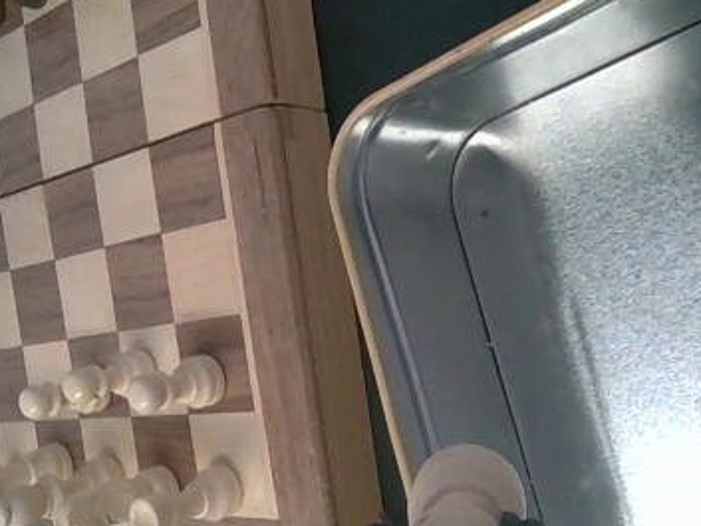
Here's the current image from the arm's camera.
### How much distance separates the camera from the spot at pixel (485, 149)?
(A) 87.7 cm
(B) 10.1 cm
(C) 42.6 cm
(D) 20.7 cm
D

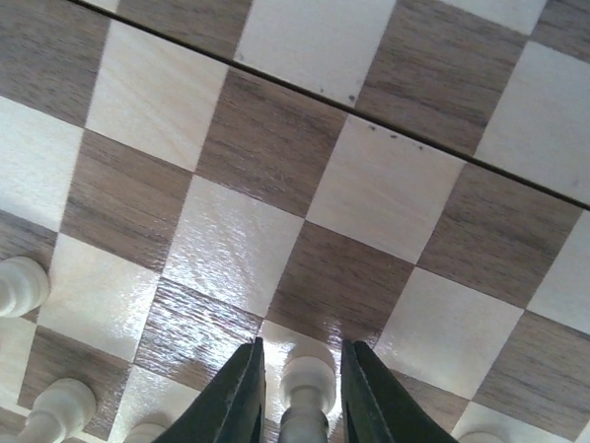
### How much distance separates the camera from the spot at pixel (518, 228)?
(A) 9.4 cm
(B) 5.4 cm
A

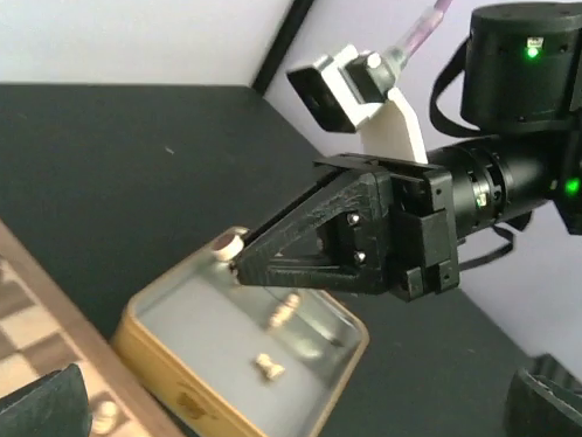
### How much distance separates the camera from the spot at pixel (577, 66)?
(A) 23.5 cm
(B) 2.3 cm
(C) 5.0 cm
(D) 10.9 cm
A

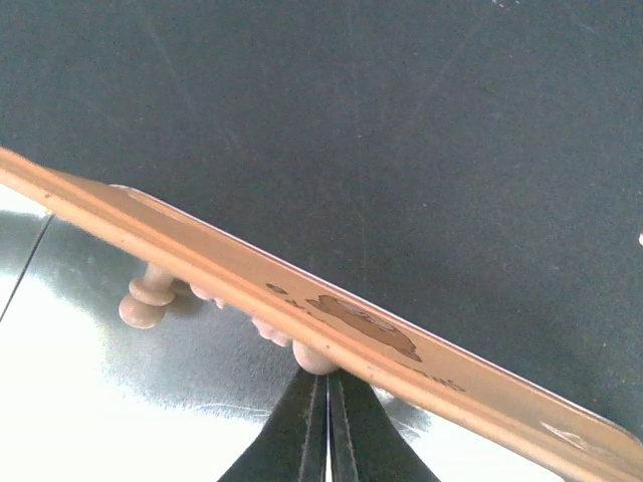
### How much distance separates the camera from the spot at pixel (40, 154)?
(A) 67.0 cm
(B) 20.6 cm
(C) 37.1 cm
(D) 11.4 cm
D

